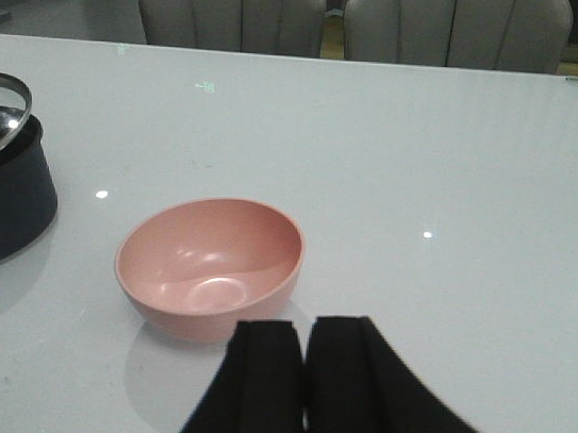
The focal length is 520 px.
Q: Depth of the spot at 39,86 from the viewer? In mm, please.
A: 804 millimetres
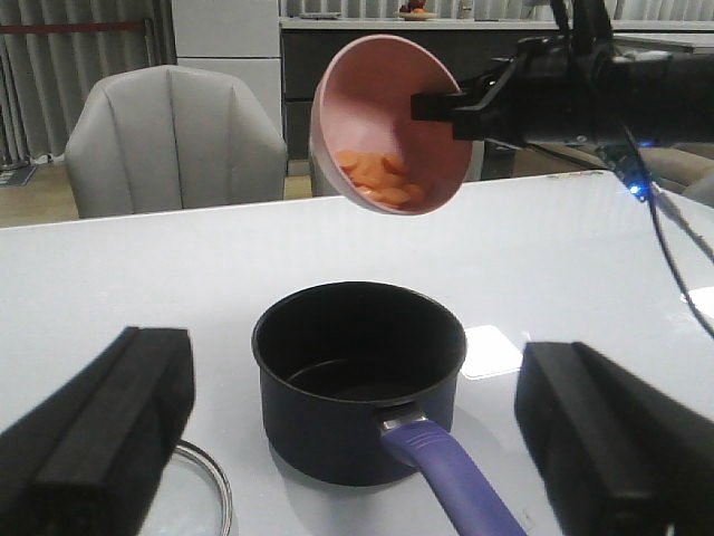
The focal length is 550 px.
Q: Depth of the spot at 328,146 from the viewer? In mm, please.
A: 355 millimetres
